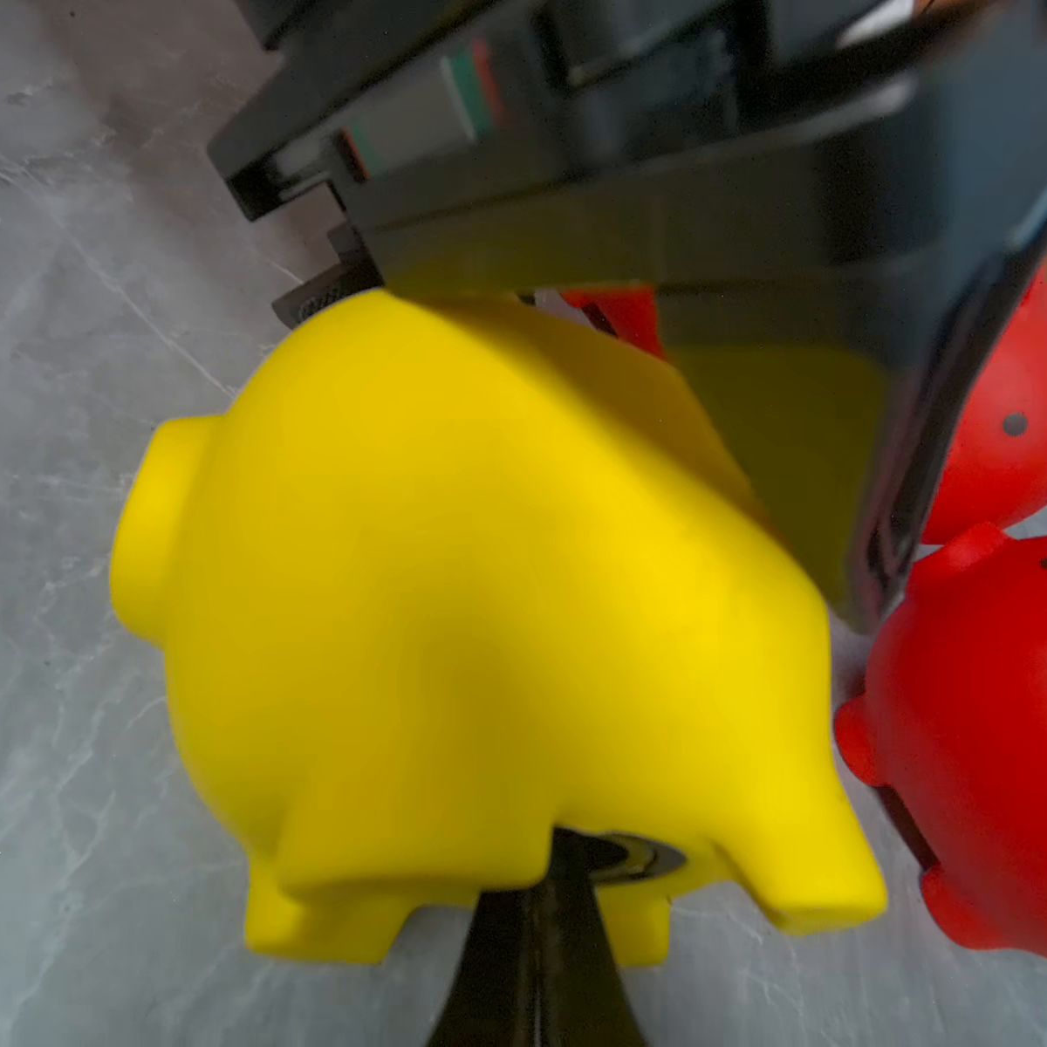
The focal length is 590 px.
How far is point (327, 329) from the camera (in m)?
0.081
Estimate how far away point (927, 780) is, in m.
0.171
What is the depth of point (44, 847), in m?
0.107
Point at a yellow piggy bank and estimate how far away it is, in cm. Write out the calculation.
Position in the image: (512, 576)
Edge pixels: (170, 703), (798, 568)
Apparent size = √((798 - 170)² + (703 - 568)²) = 642 px
Physical size ≈ 8.7 cm
Depth = focal length · physical size / apparent size = 590 · 8.7 / 642 = 8.0 cm
